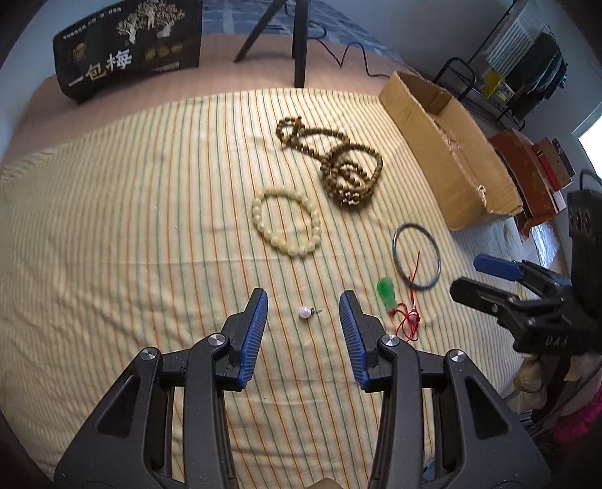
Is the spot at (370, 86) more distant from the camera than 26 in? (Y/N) N
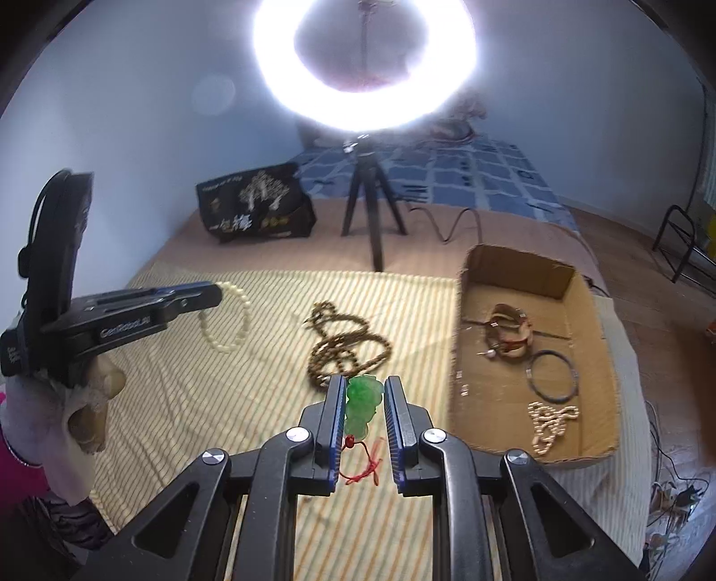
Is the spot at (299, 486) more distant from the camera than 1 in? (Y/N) Y
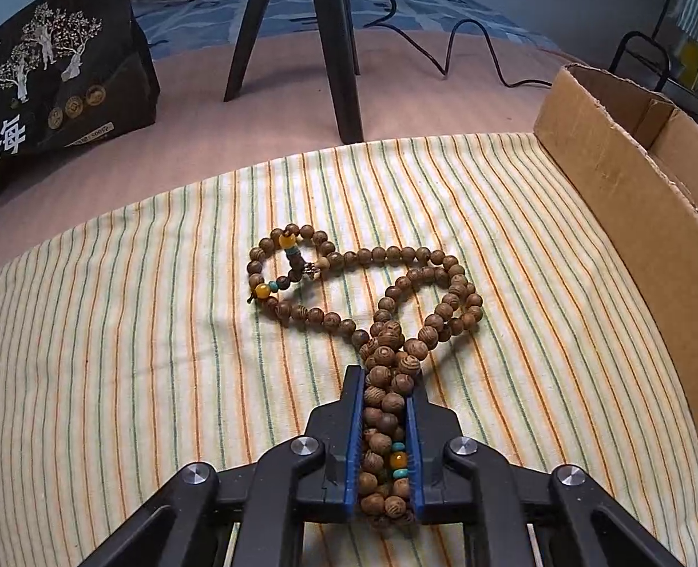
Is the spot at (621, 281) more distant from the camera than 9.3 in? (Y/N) N
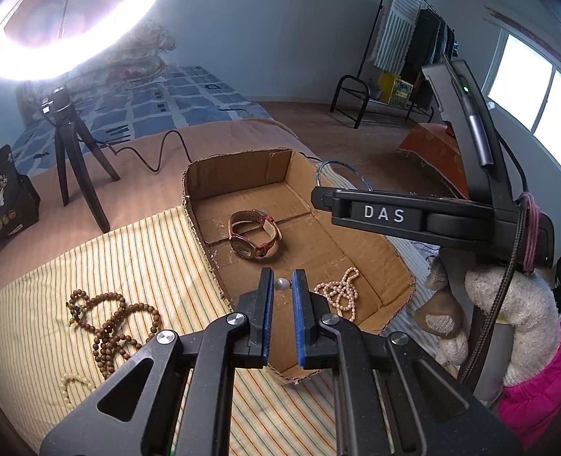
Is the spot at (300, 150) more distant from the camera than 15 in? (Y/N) Y
